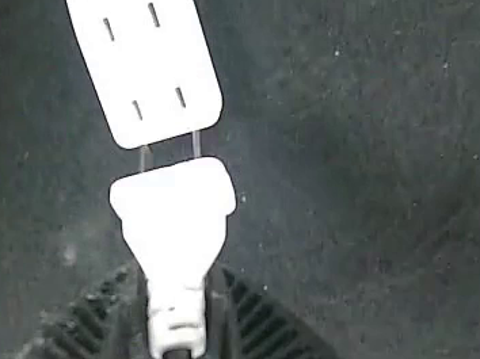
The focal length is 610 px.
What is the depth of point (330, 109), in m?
0.177
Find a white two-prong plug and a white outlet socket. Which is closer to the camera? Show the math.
White two-prong plug: pixel (172, 206), depth ~ 12.2 cm
White outlet socket: pixel (138, 42), depth ~ 15.1 cm
Compare the depths: 12.2 < 15.1
Closer: white two-prong plug
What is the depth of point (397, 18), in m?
0.166
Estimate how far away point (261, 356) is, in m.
0.102
